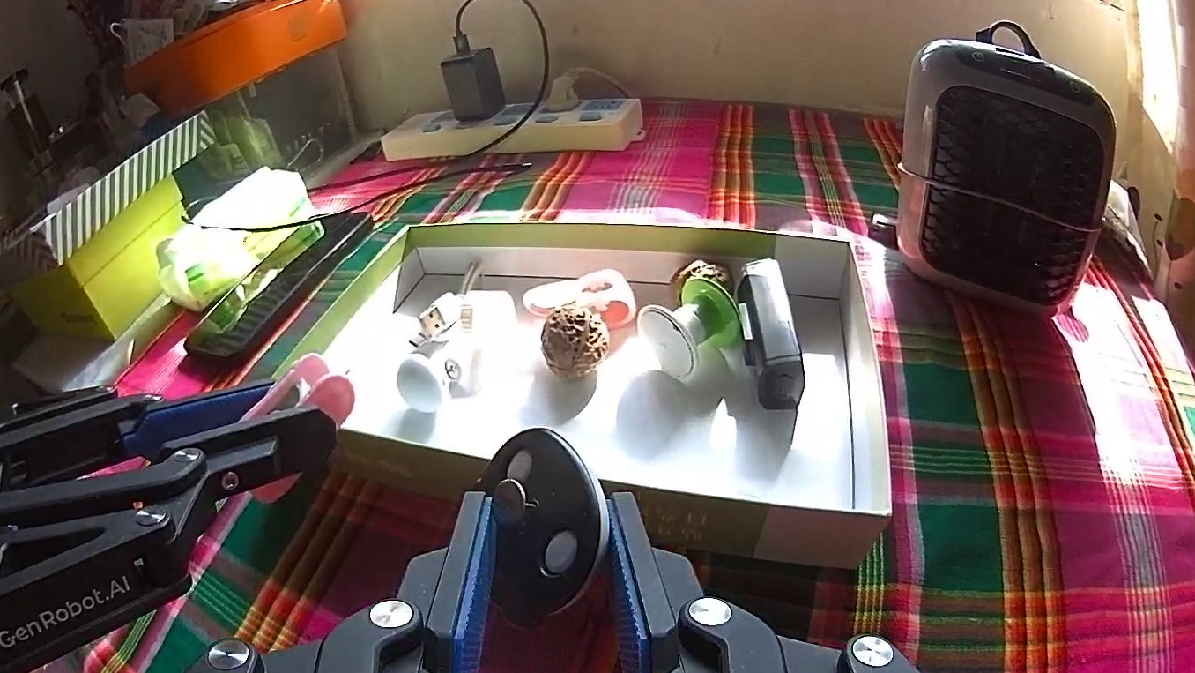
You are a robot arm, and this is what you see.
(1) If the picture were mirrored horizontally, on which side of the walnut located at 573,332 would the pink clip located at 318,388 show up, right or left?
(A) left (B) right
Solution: (B)
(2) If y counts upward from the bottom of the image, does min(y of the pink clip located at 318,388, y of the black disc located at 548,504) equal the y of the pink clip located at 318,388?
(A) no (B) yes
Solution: (A)
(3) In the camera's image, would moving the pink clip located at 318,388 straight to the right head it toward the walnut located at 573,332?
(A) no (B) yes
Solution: (B)
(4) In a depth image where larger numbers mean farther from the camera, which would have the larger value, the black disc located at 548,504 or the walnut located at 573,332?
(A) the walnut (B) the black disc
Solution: (A)
